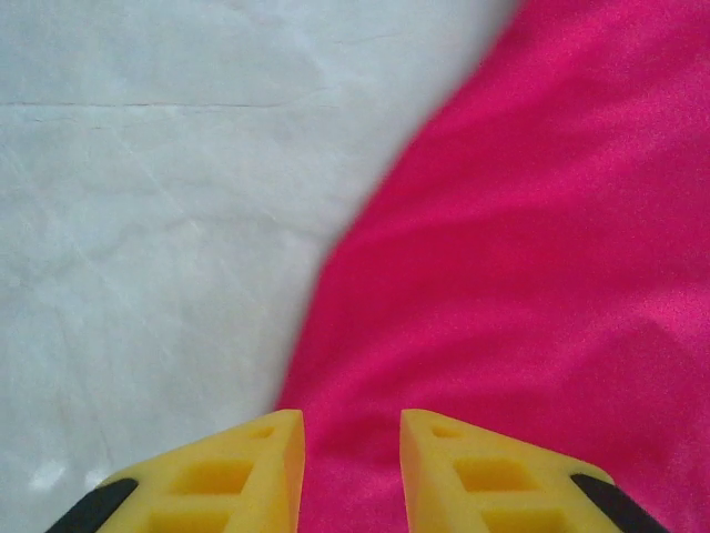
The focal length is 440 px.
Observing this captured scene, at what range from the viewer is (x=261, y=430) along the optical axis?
0.08 metres

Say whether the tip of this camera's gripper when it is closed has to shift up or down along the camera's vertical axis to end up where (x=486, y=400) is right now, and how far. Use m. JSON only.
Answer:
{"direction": "down", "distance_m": 0.025}

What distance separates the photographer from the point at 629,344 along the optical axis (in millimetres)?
211

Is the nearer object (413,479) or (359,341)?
(413,479)

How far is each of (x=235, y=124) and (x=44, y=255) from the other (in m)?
0.09

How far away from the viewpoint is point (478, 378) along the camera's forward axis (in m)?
0.19

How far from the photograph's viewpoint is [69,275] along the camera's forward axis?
6.34 inches

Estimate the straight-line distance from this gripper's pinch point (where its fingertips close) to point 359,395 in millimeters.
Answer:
92

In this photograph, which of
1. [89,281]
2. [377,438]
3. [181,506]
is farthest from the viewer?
[377,438]

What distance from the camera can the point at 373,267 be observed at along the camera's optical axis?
0.601 ft

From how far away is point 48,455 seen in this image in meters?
0.16

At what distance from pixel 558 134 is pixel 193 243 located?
0.17 metres

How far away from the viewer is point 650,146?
212mm

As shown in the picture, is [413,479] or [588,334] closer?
[413,479]

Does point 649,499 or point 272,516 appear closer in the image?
point 272,516

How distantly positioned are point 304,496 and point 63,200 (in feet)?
0.49

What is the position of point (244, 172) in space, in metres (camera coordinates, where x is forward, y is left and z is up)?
(0.174, 0.042, 0.038)

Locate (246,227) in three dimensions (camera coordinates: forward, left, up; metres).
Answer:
(0.175, 0.041, 0.016)

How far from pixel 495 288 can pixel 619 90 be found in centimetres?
11.5

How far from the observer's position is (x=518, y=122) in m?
0.20

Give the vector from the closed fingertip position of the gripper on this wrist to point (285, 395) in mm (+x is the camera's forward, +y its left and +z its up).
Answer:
(87, 27, -18)

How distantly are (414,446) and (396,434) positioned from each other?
0.12 meters

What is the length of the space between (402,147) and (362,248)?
0.05 metres

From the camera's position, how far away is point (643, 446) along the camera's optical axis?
0.709ft

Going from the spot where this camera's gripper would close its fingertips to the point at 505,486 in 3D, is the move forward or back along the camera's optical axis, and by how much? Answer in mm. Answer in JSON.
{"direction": "back", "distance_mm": 22}

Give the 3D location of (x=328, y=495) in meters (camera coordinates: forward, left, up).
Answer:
(0.184, 0.008, -0.097)

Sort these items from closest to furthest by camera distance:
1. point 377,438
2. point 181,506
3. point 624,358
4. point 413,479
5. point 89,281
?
point 181,506, point 413,479, point 89,281, point 377,438, point 624,358
